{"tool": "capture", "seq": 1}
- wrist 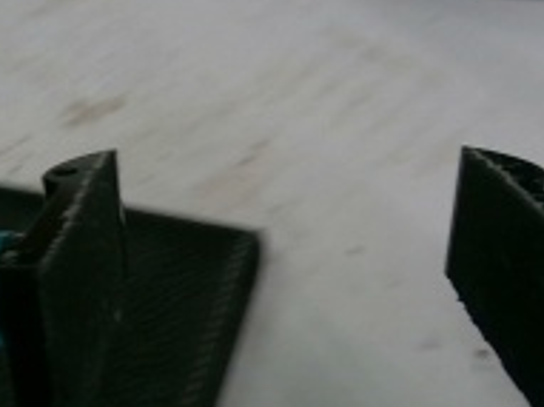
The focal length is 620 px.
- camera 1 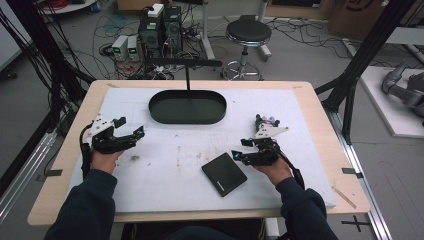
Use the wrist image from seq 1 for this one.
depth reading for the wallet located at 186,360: 14.7cm
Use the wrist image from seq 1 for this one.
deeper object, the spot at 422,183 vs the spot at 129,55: The spot at 129,55
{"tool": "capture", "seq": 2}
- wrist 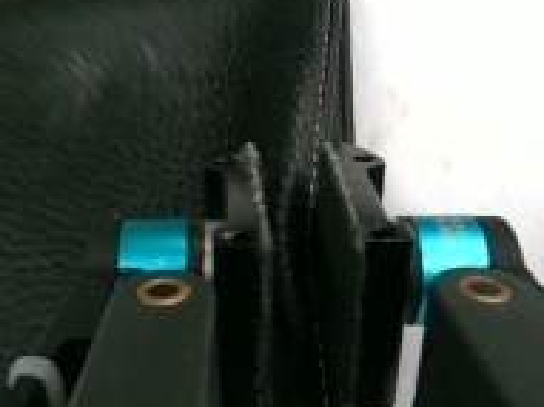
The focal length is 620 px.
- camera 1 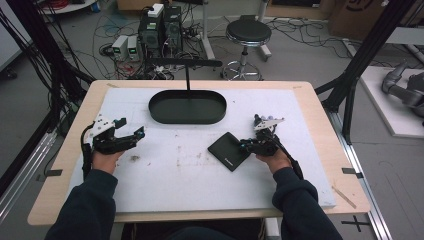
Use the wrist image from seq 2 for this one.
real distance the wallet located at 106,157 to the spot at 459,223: 6.8cm
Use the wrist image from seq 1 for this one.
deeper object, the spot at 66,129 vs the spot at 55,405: The spot at 66,129
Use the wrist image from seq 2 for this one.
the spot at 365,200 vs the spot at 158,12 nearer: The spot at 365,200
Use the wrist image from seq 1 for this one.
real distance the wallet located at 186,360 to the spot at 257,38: 12.7cm
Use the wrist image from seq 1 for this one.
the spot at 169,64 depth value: 22.3cm
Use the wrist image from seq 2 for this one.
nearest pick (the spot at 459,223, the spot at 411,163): The spot at 459,223
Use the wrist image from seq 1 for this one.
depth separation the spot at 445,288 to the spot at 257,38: 6.8cm
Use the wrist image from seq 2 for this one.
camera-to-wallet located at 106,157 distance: 12.1cm
